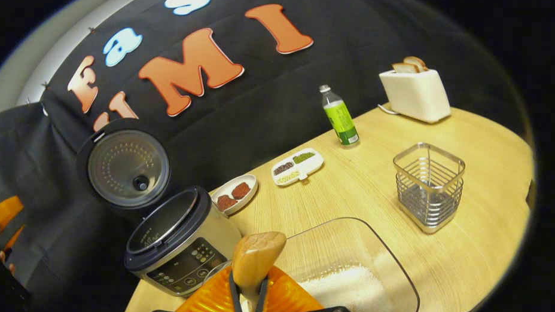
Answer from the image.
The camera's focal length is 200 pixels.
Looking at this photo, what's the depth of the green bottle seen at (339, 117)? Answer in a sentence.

Along the camera's viewing axis, the green bottle seen at (339, 117) is 49.8 centimeters out.

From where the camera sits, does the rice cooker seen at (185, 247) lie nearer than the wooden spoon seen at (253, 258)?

nope

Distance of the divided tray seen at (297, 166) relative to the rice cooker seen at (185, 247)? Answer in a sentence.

The divided tray seen at (297, 166) lies at a distance from the rice cooker seen at (185, 247) of about 42.1 centimeters.

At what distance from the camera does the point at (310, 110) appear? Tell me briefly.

The point at (310, 110) sits 73.9 centimeters from the camera.

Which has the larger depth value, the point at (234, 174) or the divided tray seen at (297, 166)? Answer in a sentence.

Of the point at (234, 174) and the divided tray seen at (297, 166), the one farther from the camera is the point at (234, 174).

